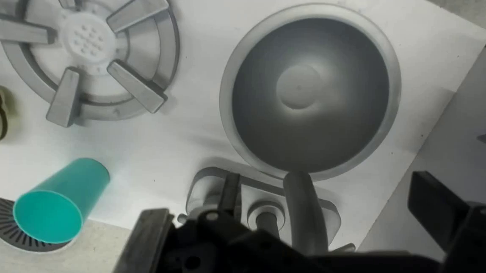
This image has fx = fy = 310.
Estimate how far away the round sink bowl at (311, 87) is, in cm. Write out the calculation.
True size ≈ 15.3 cm
Opposite edges: (221, 85), (399, 97)
Size in the image = √((399 - 221)² + (97 - 85)²) = 178 px
Distance from the camera = focal length · true size / size in the image = 310 · 15.3 / 178 = 26.6 cm
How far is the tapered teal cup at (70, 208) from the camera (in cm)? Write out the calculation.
True size ≈ 4.6 cm
Opposite edges: (49, 177), (82, 226)
Size in the image = √((82 - 49)² + (226 - 177)²) = 59 px
Distance from the camera = focal length · true size / size in the image = 310 · 4.6 / 59 = 24.2 cm
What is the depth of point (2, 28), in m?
0.232
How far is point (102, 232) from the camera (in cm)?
90.1
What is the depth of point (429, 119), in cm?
29.6
